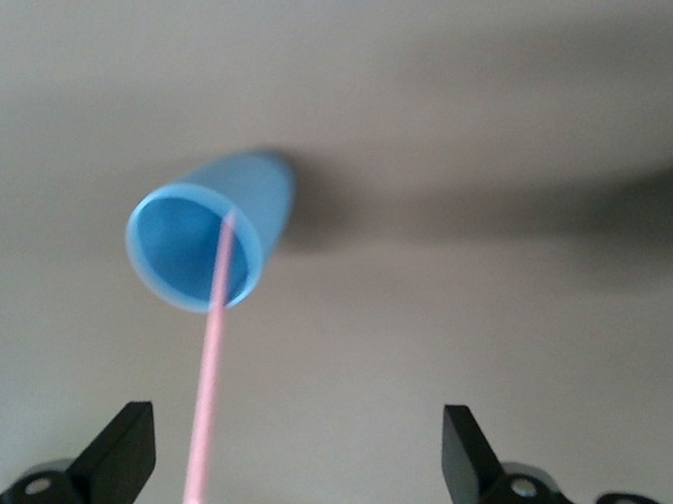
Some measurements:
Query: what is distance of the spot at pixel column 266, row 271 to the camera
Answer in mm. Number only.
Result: 397
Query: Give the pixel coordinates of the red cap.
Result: not found
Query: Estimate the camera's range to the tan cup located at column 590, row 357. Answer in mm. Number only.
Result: tan cup not found
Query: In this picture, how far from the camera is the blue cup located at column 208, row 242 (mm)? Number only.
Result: 304
